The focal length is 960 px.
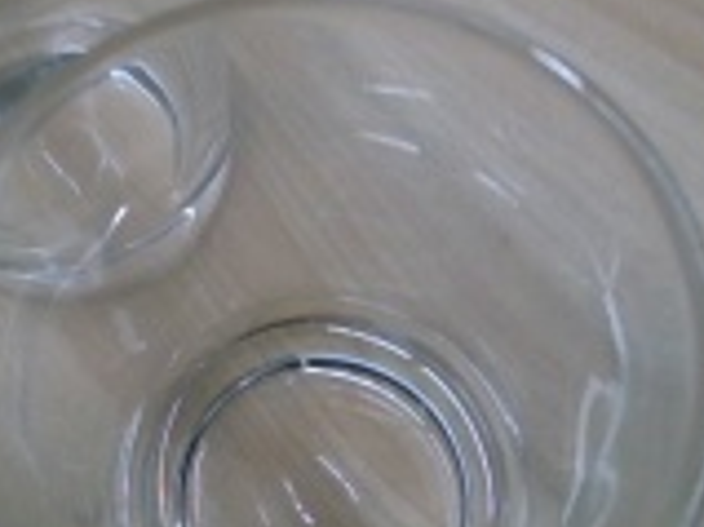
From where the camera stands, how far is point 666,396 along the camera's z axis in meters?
0.171

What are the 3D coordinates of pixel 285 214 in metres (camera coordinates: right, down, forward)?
(-0.013, -0.009, 0.180)

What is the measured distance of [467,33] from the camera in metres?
0.206

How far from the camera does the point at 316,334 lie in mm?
174

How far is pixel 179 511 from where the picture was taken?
0.524 feet

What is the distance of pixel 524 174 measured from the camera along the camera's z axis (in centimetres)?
19.0

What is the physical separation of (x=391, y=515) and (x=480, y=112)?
8.2 cm

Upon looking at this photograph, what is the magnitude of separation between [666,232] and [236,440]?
88 millimetres

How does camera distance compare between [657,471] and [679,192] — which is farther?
[679,192]

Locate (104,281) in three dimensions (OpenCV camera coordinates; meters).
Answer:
(-0.044, 0.003, 0.168)

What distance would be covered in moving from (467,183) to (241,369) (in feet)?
0.186

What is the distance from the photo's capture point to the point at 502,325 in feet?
0.577

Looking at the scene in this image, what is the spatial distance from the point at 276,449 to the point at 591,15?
0.380 feet

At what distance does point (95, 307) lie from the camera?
16.8 cm

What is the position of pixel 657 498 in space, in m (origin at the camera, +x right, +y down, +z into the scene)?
(0.049, 0.038, 0.163)

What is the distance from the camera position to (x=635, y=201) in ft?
0.616

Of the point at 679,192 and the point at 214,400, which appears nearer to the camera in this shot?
the point at 214,400

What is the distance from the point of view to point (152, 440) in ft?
0.536
